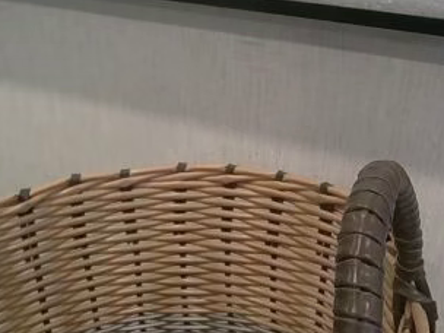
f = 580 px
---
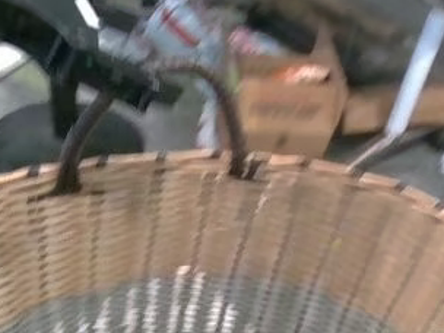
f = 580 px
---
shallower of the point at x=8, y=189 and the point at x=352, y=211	The point at x=8, y=189.
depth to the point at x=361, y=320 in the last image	48.2 cm.
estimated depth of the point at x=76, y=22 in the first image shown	55.8 cm.
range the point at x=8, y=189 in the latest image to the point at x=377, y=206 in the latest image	26.8 cm.
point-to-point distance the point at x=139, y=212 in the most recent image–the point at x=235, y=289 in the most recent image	12.2 cm.
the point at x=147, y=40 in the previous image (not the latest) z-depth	52.8 cm.
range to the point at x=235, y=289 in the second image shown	50.5 cm.
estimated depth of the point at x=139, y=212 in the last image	44.2 cm.
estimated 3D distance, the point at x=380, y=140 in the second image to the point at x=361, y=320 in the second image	127.2 cm.
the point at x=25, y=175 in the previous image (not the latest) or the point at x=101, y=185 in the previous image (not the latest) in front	The point at x=101, y=185 in the previous image (not the latest).
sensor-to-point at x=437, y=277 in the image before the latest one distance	48.2 cm.
